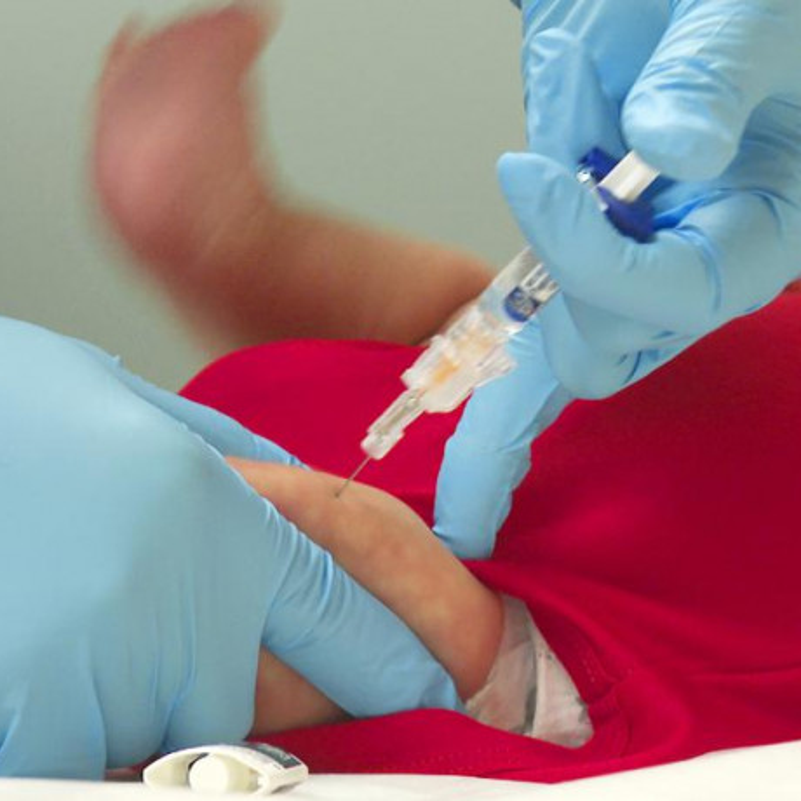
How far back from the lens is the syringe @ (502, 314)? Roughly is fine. 48 cm
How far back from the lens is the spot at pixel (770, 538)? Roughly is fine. 54 cm
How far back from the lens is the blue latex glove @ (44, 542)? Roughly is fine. 48 cm
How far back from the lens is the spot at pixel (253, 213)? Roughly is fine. 69 cm
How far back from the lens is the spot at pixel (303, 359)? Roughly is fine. 64 cm
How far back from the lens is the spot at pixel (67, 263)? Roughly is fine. 69 cm
